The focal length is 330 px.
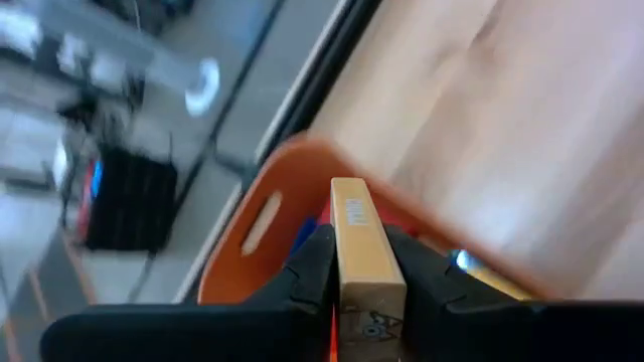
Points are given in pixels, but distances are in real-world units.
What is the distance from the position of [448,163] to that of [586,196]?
7.8cm

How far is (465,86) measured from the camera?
0.23m

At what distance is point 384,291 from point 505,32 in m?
0.23

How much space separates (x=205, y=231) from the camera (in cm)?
162.9

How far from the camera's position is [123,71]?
97.71 inches

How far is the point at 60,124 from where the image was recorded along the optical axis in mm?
2701

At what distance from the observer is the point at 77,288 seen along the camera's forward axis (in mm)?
2255

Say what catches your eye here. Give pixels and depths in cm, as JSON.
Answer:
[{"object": "long tan block", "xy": [354, 217], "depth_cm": 9.8}, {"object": "orange bin", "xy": [264, 205], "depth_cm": 21.9}]

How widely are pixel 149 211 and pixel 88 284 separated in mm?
970

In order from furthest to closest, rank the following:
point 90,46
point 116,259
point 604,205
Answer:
1. point 116,259
2. point 90,46
3. point 604,205

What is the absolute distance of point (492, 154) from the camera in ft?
0.69

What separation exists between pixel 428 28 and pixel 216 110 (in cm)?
167.9

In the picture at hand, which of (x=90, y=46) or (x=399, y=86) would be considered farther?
(x=90, y=46)

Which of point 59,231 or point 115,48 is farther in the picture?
point 59,231

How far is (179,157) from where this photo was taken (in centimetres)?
187.7

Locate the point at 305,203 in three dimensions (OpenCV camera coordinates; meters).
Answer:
(-0.014, 0.014, 0.233)

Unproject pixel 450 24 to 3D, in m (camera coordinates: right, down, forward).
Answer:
(0.095, -0.120, 0.245)

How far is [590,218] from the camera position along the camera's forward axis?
17.7 centimetres
